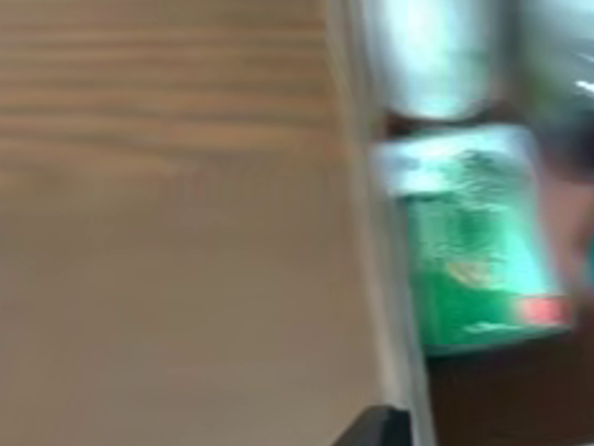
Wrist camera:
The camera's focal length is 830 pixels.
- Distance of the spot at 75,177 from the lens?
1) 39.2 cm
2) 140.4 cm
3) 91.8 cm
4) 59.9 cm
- 1)
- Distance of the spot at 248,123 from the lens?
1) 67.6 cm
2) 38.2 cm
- 2)
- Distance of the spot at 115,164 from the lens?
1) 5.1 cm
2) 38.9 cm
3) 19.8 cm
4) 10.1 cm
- 2)
